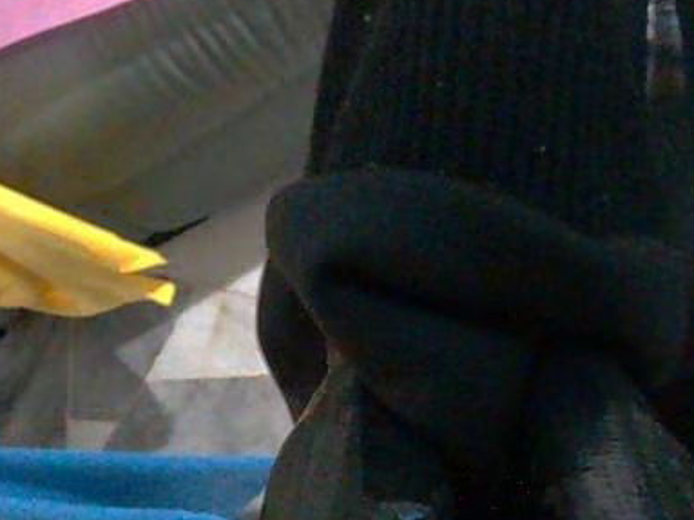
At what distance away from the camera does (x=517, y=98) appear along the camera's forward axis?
7.4cm

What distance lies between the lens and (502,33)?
0.07m

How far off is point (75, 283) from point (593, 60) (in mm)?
858

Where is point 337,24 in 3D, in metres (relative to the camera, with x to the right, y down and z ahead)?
(-0.001, -0.030, 0.092)

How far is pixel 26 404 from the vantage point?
3.743 feet

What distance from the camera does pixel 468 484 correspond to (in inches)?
2.64

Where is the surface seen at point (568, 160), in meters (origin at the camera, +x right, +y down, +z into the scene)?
(0.023, -0.010, 0.075)

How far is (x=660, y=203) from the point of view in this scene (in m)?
0.08

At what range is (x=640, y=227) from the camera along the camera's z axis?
0.253 feet

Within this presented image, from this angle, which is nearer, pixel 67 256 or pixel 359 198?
pixel 359 198

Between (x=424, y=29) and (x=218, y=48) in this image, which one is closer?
(x=424, y=29)

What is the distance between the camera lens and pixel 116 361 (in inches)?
43.34

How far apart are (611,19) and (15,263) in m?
0.82

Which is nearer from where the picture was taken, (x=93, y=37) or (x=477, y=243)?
(x=477, y=243)

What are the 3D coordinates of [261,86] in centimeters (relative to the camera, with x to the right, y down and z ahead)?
(-9.7, -20.2, 85.5)

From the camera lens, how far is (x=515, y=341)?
69 mm

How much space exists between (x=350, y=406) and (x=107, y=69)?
78.1cm

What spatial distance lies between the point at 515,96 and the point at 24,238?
77.1cm

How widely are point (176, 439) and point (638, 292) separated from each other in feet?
3.28

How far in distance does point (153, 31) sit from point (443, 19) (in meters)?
0.74

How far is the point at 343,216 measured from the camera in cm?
6.8
